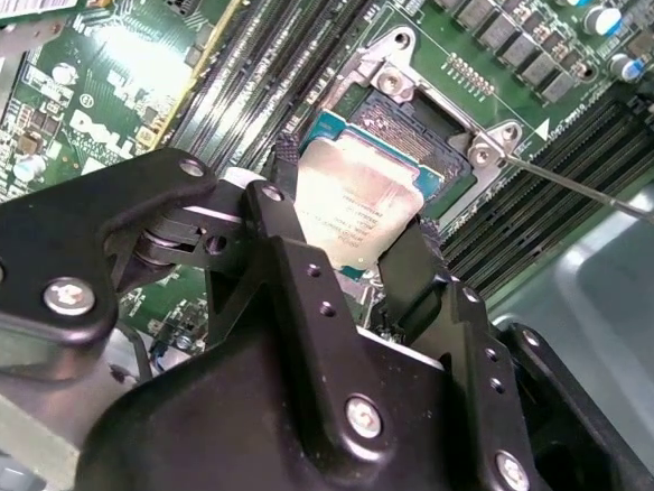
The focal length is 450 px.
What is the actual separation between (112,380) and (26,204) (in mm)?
32

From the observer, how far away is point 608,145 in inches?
6.78

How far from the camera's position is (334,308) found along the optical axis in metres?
0.079

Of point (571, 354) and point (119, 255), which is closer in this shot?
point (119, 255)

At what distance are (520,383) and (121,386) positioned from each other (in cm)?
8.8

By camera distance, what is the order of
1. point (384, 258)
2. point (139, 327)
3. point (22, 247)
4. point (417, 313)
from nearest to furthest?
1. point (22, 247)
2. point (417, 313)
3. point (384, 258)
4. point (139, 327)

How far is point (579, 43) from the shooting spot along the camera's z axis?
15.5cm

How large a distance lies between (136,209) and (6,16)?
0.203ft

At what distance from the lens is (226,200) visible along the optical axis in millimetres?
108

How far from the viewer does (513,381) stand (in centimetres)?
9.0

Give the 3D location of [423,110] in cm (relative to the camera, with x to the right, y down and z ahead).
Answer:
(3.6, -5.1, 16.7)

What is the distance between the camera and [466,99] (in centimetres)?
16.5

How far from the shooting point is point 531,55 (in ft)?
0.498

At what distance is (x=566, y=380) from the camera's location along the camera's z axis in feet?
0.341

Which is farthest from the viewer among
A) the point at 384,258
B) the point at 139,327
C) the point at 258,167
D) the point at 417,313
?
the point at 139,327

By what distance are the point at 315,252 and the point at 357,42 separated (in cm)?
9.7

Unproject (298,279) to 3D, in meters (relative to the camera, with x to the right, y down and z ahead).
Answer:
(-0.005, 0.006, 0.080)

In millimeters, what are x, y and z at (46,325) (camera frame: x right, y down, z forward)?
(-36, 10, 55)

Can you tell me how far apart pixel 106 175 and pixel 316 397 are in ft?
0.195

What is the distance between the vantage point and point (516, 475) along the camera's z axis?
0.223 feet

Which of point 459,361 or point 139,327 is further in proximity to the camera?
point 139,327

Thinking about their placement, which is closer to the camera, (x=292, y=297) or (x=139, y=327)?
(x=292, y=297)

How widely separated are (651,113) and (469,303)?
10.5 centimetres
